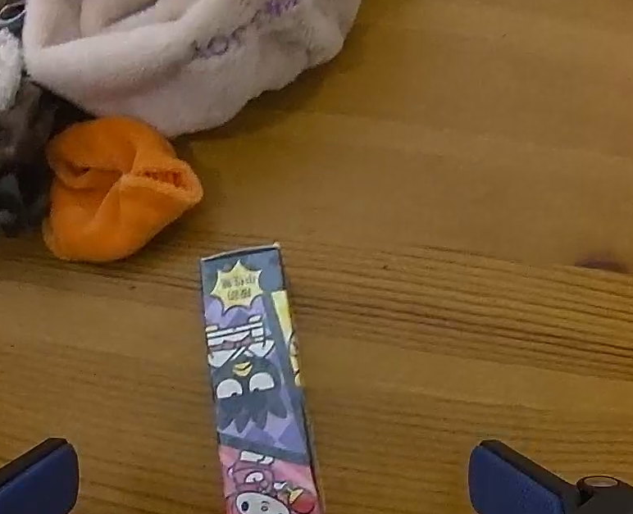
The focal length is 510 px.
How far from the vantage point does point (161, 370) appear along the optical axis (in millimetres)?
136

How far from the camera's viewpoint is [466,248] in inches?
5.66

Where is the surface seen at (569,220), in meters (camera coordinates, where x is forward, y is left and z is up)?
(0.146, -0.079, 0.012)

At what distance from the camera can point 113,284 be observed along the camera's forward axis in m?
0.145

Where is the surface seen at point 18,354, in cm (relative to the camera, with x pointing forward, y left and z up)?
(13.8, 9.3, -3.0)

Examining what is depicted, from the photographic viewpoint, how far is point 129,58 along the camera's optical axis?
126 millimetres

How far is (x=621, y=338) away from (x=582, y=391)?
0.022 m

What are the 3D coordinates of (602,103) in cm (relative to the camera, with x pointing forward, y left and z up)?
(16.0, -10.5, 5.7)

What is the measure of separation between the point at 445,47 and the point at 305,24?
0.056m

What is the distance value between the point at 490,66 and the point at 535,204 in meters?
0.054

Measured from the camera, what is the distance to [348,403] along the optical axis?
0.429 feet

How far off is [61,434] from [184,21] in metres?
0.122

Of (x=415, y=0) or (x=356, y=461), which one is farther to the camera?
(x=415, y=0)

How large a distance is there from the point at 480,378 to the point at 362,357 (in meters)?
0.033

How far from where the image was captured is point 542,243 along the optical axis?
0.143m

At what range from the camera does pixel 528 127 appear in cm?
15.7

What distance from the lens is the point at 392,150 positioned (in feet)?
0.509

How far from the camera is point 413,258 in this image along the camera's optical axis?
0.144 metres

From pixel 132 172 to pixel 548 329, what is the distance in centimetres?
12.6
